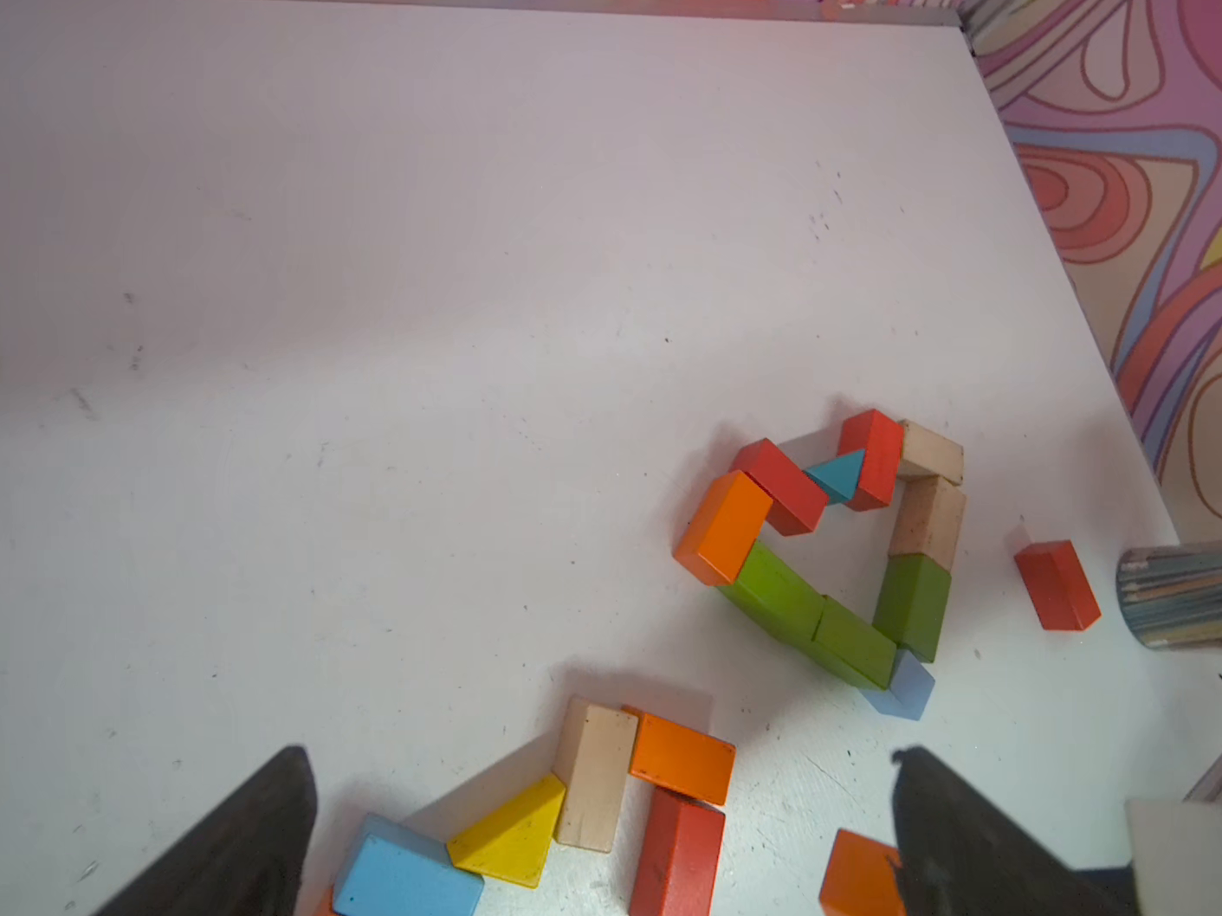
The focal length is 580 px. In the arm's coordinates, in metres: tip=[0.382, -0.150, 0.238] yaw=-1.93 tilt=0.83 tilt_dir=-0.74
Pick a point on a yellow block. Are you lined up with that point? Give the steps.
Yellow block: at (501, 847)
Going straight down, the gripper lands at: (426, 682)
Offset right in the image: about 0.035 m
Offset up in the image: about -0.065 m
Image right, in the arm's axes = (cos(yaw), sin(yaw)) = (cos(-1.93), sin(-1.93)) = (-0.352, -0.936)
Image up, in the arm's axes = (-sin(yaw), cos(yaw)) = (0.936, -0.352)
Move = offset right * image right + offset up * image up = 0.035 * (-0.352, -0.936) + (-0.065) * (0.936, -0.352) = (-0.073, -0.010) m
Target = tip + move = (0.382, -0.150) + (-0.073, -0.010) = (0.309, -0.160) m
Length of the move = sqrt((-0.073)^2 + (-0.010)^2) = 0.074 m
Lined up (within 0.02 m)? 0.074 >= 0.02, so no
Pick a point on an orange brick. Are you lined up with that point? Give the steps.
Orange brick: at (681, 760)
Going straight down, the gripper lands at: (426, 682)
Offset right in the image: about 0.128 m
Offset up in the image: about -0.037 m
Image right, in the arm's axes = (cos(yaw), sin(yaw)) = (cos(-1.93), sin(-1.93)) = (-0.352, -0.936)
Image up, in the arm's axes = (-sin(yaw), cos(yaw)) = (0.936, -0.352)
Move = offset right * image right + offset up * image up = 0.128 * (-0.352, -0.936) + (-0.037) * (0.936, -0.352) = (-0.080, -0.107) m
Target = tip + move = (0.382, -0.150) + (-0.080, -0.107) = (0.302, -0.257) m
Length of the move = sqrt((-0.080)^2 + (-0.107)^2) = 0.134 m
Lined up (within 0.02 m)? 0.134 >= 0.02, so no
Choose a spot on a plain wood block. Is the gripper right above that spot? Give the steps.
Plain wood block: at (600, 732)
Going straight down, the gripper lands at: (426, 682)
Offset right in the image: about 0.083 m
Offset up in the image: about -0.022 m
Image right, in the arm's axes = (cos(yaw), sin(yaw)) = (cos(-1.93), sin(-1.93)) = (-0.352, -0.936)
Image up, in the arm's axes = (-sin(yaw), cos(yaw)) = (0.936, -0.352)
Move = offset right * image right + offset up * image up = 0.083 * (-0.352, -0.936) + (-0.022) * (0.936, -0.352) = (-0.050, -0.070) m
Target = tip + move = (0.382, -0.150) + (-0.050, -0.070) = (0.332, -0.220) m
Length of the move = sqrt((-0.050)^2 + (-0.070)^2) = 0.086 m
Lined up (within 0.02 m)? 0.086 >= 0.02, so no
